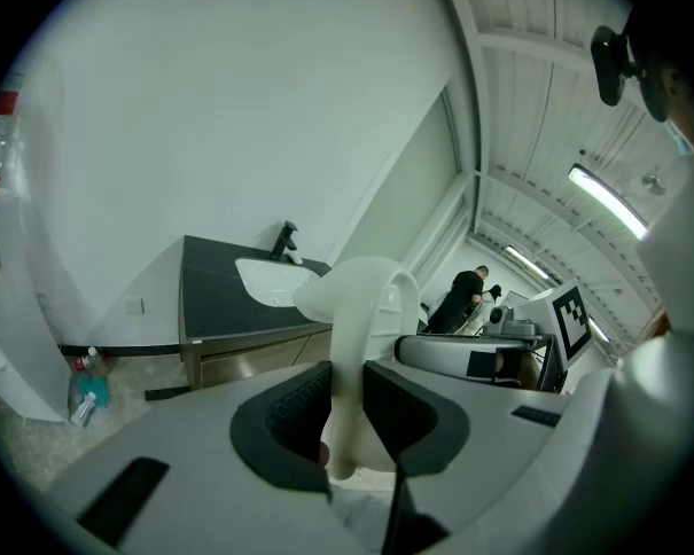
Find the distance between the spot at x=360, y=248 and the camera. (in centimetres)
153.8
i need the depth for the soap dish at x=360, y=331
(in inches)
3.8
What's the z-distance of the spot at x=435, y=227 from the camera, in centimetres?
230.0
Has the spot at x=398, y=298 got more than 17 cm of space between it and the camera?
No.
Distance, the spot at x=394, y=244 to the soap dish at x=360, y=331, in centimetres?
200.0
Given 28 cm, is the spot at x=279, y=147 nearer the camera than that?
No.
